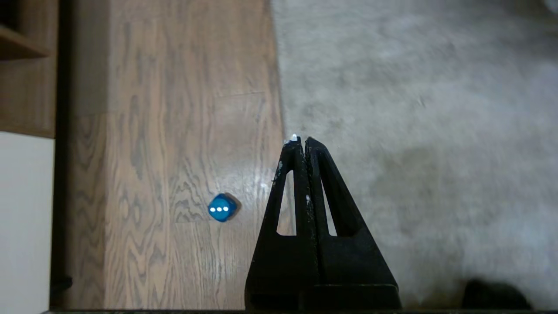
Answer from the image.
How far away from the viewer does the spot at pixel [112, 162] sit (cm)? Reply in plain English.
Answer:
It's about 71.2cm away.
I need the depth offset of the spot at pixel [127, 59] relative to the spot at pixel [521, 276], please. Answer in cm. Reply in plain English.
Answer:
Something like 14.8cm.
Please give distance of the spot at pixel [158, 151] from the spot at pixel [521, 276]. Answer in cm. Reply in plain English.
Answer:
84.6cm or so.
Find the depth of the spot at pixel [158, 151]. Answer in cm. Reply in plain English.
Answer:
Close to 69.8cm.
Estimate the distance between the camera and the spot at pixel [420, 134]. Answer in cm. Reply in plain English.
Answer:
Close to 62.6cm.
